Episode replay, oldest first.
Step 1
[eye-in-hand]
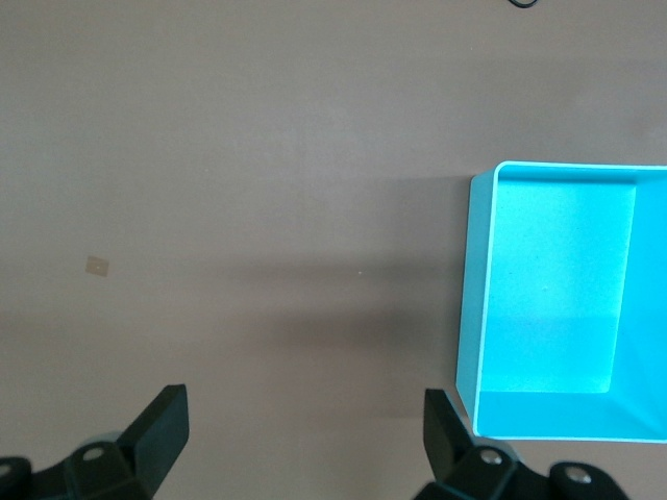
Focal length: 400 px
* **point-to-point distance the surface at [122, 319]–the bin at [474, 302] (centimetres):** 46
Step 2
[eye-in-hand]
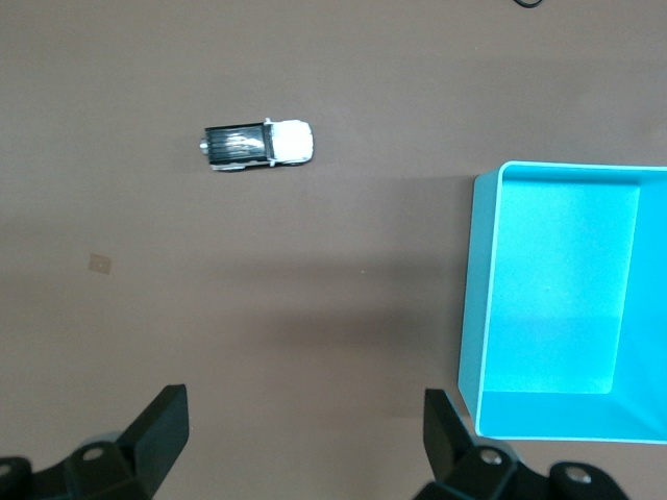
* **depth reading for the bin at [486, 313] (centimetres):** 45
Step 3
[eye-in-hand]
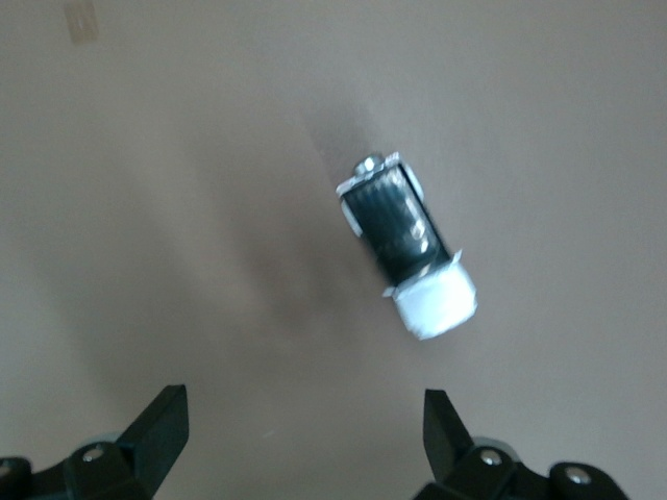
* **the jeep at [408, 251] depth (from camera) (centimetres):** 25
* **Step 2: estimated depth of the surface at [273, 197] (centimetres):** 53
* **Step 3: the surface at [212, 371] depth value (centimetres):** 33
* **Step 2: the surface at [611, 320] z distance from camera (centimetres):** 55
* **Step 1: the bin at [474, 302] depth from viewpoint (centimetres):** 49
